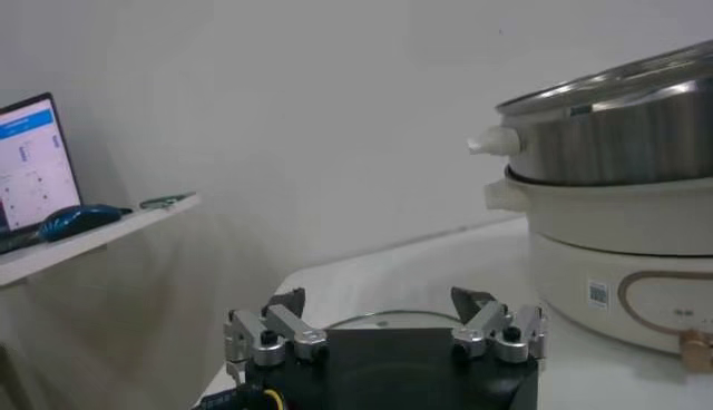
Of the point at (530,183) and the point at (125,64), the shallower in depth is the point at (530,183).
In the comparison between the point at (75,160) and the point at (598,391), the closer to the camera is the point at (598,391).
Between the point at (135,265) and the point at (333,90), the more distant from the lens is the point at (135,265).
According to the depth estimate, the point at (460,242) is 65.2 centimeters from the camera.
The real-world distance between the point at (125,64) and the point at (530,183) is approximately 78.8 centimeters.
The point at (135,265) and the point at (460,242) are 72.9 centimeters apart.
